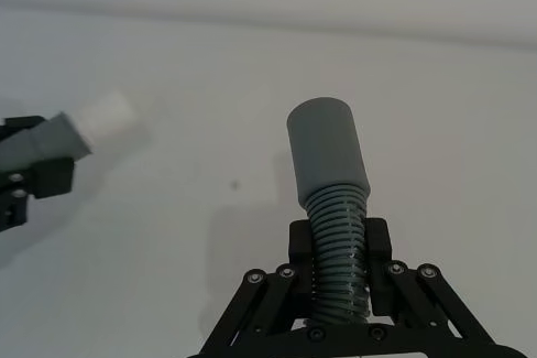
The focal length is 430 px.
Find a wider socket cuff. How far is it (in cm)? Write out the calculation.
Pixel: (326, 150)
Edges: (293, 157), (359, 147)
Apparent size = √((359 − 293)² + (157 − 147)²) = 67 px
True size ≈ 2.7 cm
Depth = focal length × true size ÷ apparent size = 430 × 2.7 ÷ 67 = 17.3 cm
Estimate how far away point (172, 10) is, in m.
0.289
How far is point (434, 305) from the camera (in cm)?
14.0
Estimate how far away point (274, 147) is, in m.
0.227
